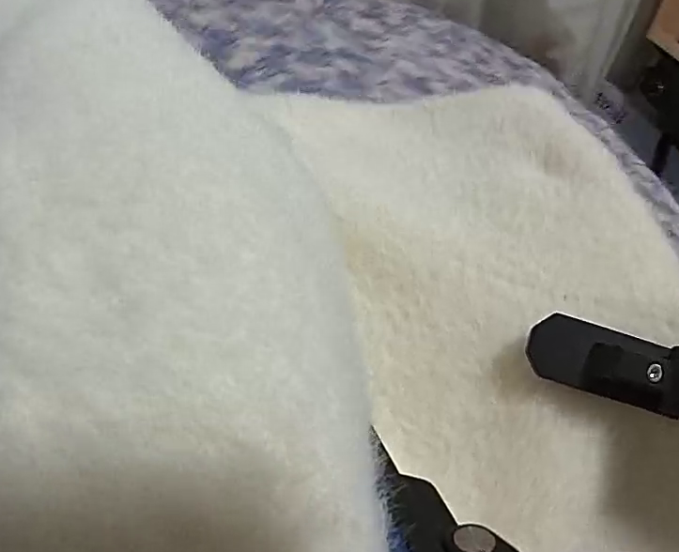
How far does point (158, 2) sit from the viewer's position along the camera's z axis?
691 mm

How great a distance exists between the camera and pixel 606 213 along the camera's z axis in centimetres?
24.1

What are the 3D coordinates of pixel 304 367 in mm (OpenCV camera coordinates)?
(-6, 15, 97)

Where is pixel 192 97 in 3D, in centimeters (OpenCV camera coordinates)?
(-3.2, -4.0, 12.3)

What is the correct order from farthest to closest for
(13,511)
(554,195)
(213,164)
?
(554,195), (213,164), (13,511)

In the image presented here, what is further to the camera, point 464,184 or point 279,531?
point 464,184

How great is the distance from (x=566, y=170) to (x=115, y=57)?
196 mm

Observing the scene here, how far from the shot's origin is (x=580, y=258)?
8.28 inches

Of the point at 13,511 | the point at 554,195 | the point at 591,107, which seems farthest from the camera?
the point at 591,107

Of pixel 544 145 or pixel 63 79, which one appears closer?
pixel 63 79

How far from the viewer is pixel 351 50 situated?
2.602 ft

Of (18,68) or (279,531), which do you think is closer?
(279,531)

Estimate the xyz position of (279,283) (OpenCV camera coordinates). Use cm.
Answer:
(-1.1, 0.1, 10.3)

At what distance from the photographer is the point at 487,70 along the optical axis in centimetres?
97.0

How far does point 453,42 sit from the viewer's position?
1002 mm

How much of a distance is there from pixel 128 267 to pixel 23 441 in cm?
3.3

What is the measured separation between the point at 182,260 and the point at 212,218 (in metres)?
0.012

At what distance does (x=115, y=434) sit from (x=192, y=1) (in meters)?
0.793

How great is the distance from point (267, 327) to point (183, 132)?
4.6 cm

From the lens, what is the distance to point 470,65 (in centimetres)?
94.6

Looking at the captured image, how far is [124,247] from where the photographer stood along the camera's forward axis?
0.091 m

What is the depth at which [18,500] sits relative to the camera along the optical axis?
0.216 feet

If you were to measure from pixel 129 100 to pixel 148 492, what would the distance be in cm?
8.3
